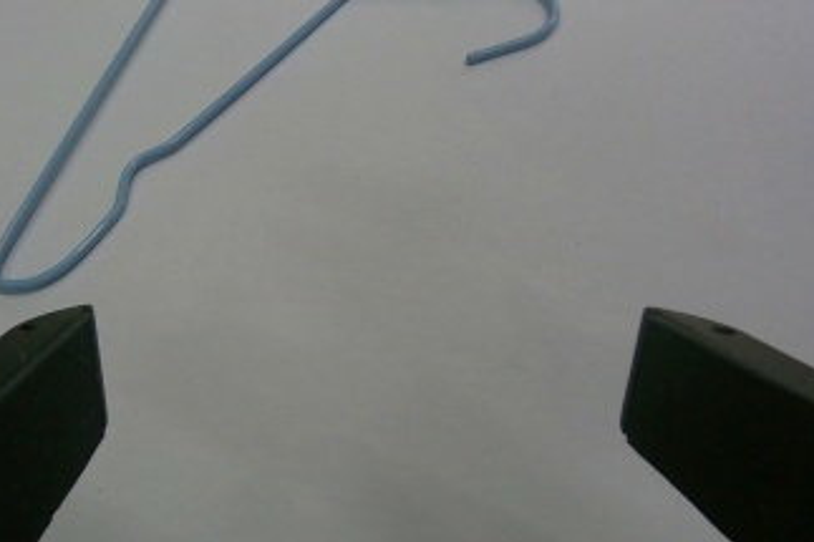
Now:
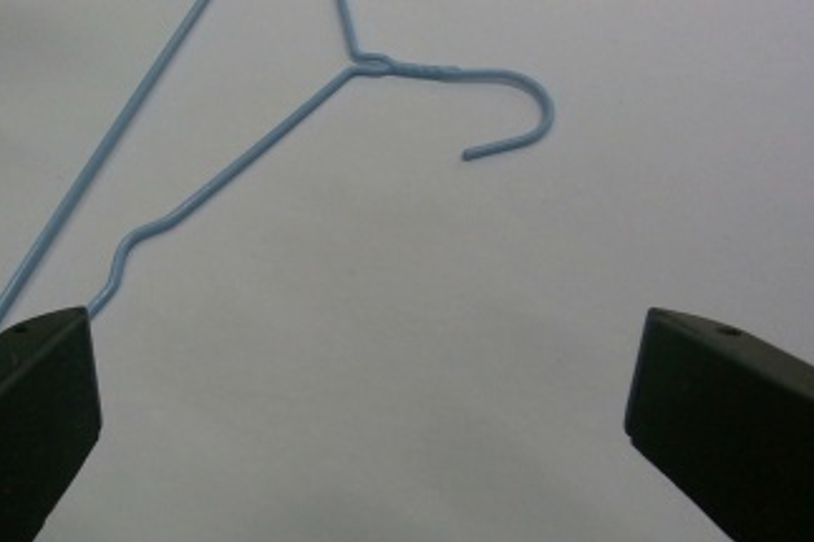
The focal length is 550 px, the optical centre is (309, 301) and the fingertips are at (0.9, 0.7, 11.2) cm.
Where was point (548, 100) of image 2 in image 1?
[552, 2]
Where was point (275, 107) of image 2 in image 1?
[275, 32]
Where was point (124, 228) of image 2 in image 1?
[128, 154]
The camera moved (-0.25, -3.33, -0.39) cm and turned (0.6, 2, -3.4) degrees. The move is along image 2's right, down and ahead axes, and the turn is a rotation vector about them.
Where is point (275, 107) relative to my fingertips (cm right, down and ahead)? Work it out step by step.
Match in image 1: (275, 32)
Lens distortion: small
With the camera's turn undone = (275, 32) rotated by (-0.6, -2, 3.4) degrees = (272, 36)
Shift in y = 36 - 107 = -71 px
Pixels from centre = 36 - 301 = -265 px
Depth = (focal length * move down - pixels from centre * move ahead) / shift = (550 * (-3.33) - (-265) * (-0.39)) / (-71) = (-1831.5 - 103.35) / (-71) = -1934.85 / (-71) = 27.3 cm
Right of the camera = (x - centre x) * depth / focal length = (275 - 309) * 27.3 / 550 = -1.7 cm
Down from the camera = (y - centre y) * depth / focal length = (107 - 301) * 27.3 / 550 = -9.6 cm
Offset = (right, down, depth) - fingertips = (-1.7, -9.6, 27.3) - (0.9, 0.7, 11.2) = (-2.6, -10.3, 16.1) cm
Between the fingers? no
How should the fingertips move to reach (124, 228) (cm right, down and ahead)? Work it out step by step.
Match in image 1: (128, 154)
Lens distortion: small
With the camera's turn undone = (128, 154) rotated by (-0.6, -2, 3.4) degrees = (116, 147)
Shift in y = 147 - 228 = -81 px
Pixels from centre = 147 - 301 = -154 px
Depth = (focal length * move down - pixels from centre * move ahead) / shift = (550 * (-3.33) - (-154) * (-0.39)) / (-81) = (-1831.5 - 60.06) / (-81) = -1891.56 / (-81) = 23.4 cm
Right of the camera = (x - centre x) * depth / focal length = (124 - 309) * 23.4 / 550 = -7.9 cm
Down from the camera = (y - centre y) * depth / focal length = (228 - 301) * 23.4 / 550 = -3.1 cm
Offset = (right, down, depth) - fingertips = (-7.9, -3.1, 23.4) - (0.9, 0.7, 11.2) = (-8.8, -3.8, 12.2) cm
Between the fingers? no
